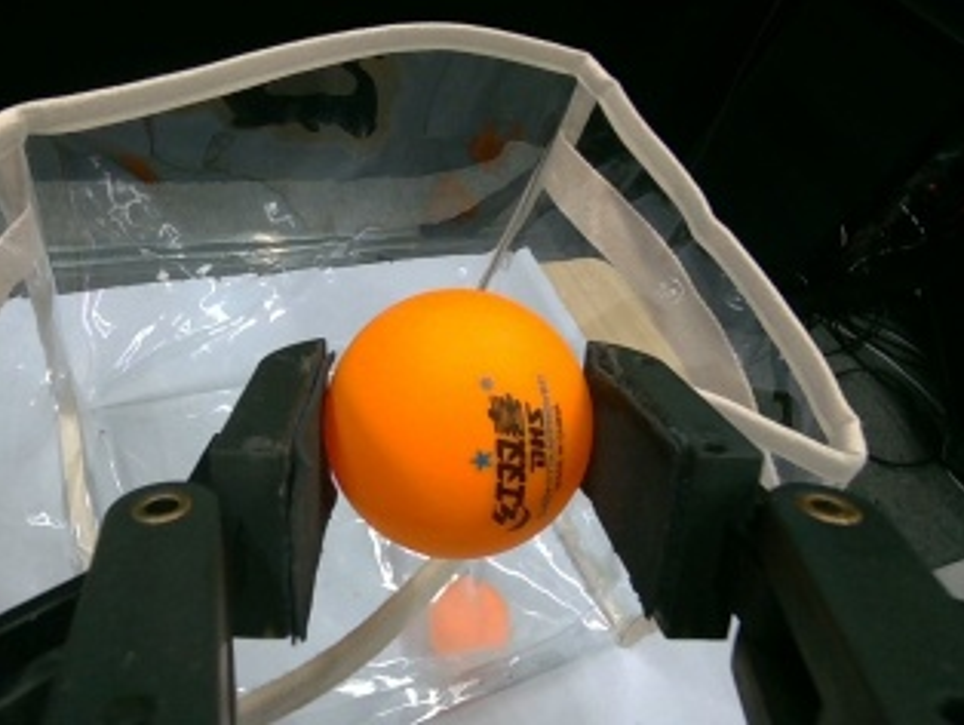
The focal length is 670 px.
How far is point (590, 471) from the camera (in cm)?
9.3
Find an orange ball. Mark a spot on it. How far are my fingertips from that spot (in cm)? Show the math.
Where the fingertips would meet: at (453, 394), depth ≈ 11.2 cm
Orange ball: at (458, 422), depth ≈ 7.9 cm
Forward = object depth − fingertip depth = 7.9 − 11.2 = -3.3 cm
Right of the fingertips ≈ -0.2 cm
Down from the fingertips ≈ 0.1 cm
Straight-line distance = √(forward² + right² + down²) = √((-3.3)² + (-0.2)² + 0.1²) = 3.3 cm
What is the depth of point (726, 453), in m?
0.07
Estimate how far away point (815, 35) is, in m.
1.14
